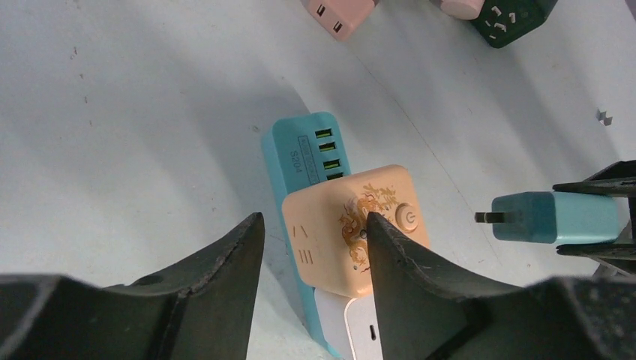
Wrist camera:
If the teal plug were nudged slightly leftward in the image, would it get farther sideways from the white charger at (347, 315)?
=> No.
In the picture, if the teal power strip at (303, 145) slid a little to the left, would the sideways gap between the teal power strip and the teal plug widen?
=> Yes.
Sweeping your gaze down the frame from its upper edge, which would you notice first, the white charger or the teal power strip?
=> The teal power strip.
